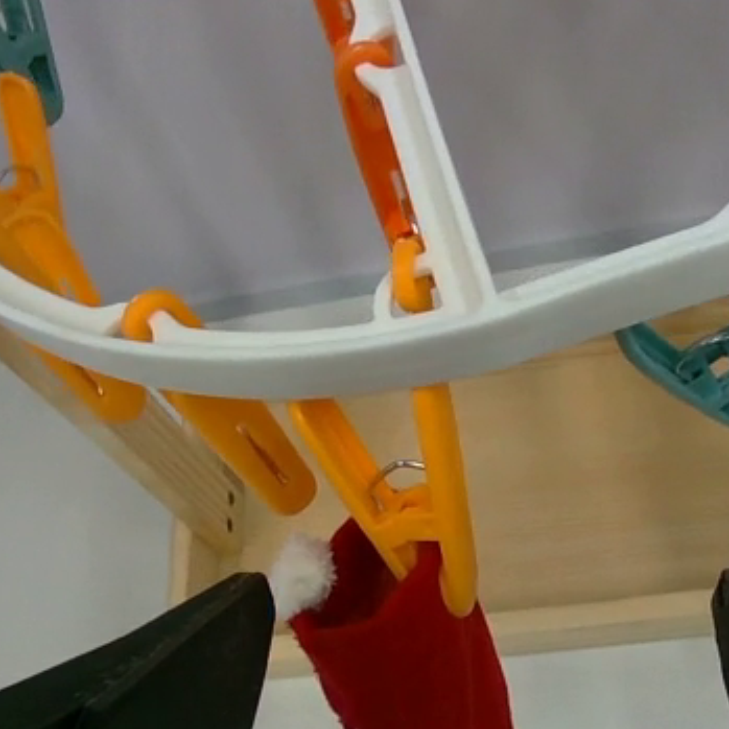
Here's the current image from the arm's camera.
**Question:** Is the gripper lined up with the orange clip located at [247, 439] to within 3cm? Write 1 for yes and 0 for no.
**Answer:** 0

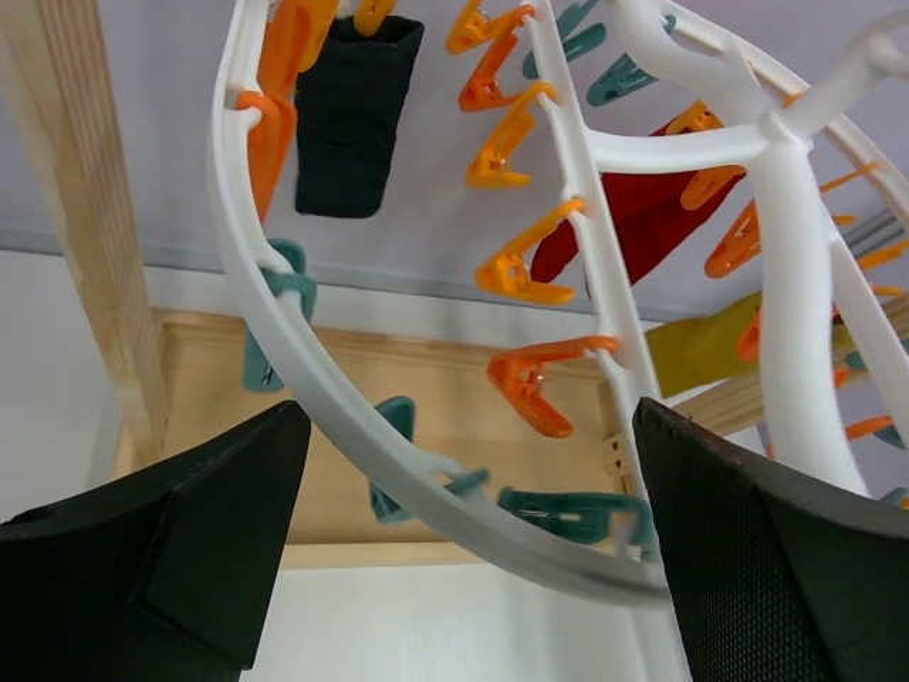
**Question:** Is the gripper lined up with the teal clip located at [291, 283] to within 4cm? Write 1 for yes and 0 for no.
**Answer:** 0

